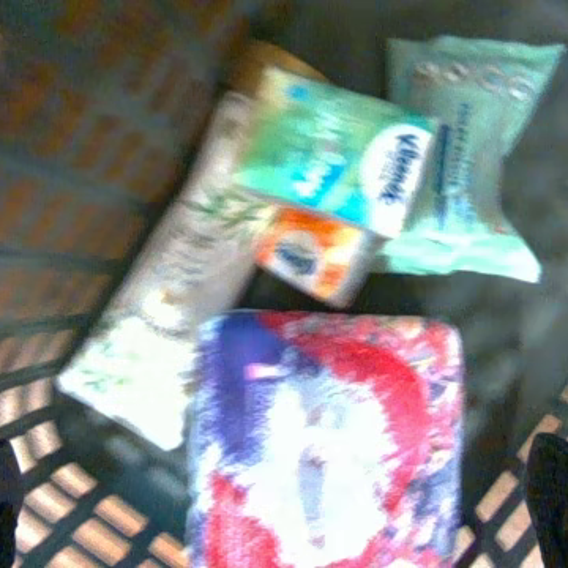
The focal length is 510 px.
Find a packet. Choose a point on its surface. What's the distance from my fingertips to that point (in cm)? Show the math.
Where the fingertips would meet: at (271, 466), depth: about 9.5 cm
Packet: at (472, 81), depth: about 23.7 cm
Ahead = object depth - fingertip depth = 23.7 - 9.5 = 14.2 cm
Right of the fingertips: about 9.2 cm
Down from the fingertips: about -12.8 cm
Straight-line distance = sqrt(ahead^2 + right^2 + down^2) = sqrt(14.2^2 + 9.2^2 + (-12.8)^2) = 21.2 cm
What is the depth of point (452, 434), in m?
0.232
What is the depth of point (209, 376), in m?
0.235
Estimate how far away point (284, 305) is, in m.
0.285
